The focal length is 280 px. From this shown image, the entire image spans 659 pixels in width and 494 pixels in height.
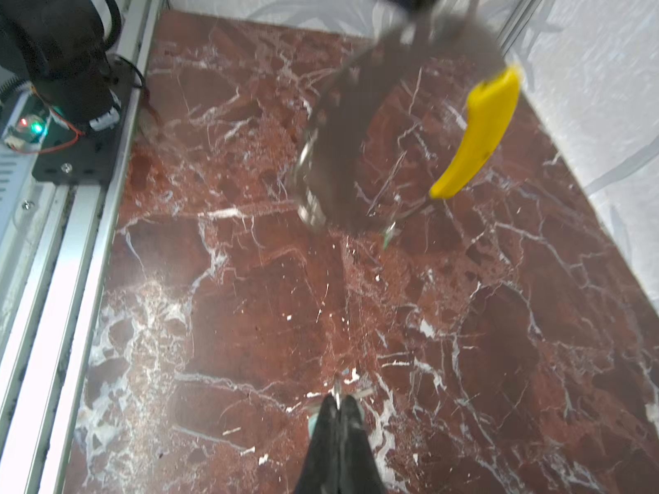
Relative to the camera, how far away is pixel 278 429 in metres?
0.254

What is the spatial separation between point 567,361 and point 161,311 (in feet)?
1.536

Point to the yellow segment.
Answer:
[478,132]

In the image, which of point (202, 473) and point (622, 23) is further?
point (622, 23)

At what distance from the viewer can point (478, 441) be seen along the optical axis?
0.914 ft

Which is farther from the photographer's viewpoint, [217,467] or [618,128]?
[618,128]

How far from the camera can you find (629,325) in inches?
14.75

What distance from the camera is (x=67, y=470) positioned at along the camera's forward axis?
0.218 m

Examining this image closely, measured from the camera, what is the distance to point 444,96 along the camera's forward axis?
52.8 cm

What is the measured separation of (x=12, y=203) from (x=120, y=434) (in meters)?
0.253

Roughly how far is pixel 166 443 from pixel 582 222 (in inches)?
24.40

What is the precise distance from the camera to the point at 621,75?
456 millimetres

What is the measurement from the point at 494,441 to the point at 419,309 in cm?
14.1

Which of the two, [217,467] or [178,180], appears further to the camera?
[178,180]

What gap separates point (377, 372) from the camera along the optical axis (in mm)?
290

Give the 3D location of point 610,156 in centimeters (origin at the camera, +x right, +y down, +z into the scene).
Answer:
(48.9, -14.8, 47.4)

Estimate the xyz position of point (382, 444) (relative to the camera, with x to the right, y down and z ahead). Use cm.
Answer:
(5.1, 17.6, 26.3)

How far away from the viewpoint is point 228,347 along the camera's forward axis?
276 mm
